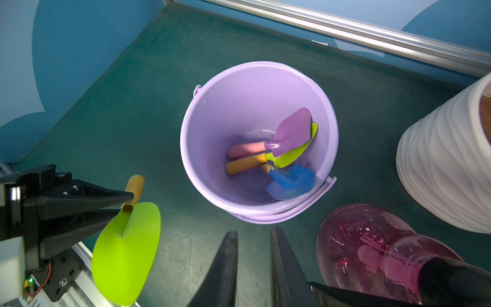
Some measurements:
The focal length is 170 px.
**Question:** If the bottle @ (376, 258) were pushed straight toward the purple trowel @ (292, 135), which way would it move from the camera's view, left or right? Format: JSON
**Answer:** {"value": "left"}

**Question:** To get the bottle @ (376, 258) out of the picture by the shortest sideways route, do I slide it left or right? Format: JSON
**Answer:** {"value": "right"}

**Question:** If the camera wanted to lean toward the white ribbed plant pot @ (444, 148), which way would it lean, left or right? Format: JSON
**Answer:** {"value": "right"}

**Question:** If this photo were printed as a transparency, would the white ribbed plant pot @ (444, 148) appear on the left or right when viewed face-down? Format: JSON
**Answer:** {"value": "left"}

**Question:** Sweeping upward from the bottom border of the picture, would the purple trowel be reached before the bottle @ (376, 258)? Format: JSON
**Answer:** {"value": "no"}

